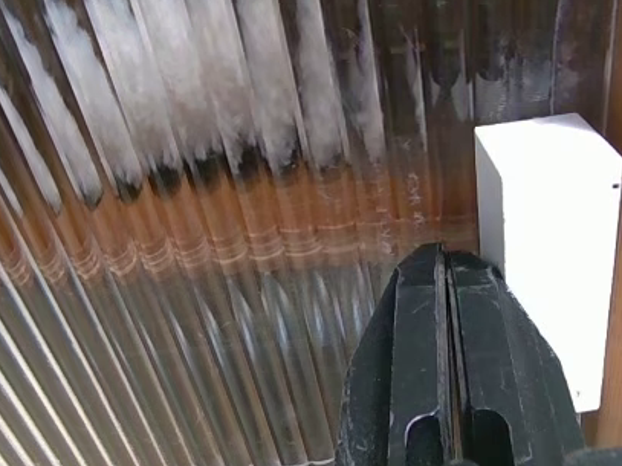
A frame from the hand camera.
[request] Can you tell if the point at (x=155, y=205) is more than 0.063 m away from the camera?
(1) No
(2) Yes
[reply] (2) Yes
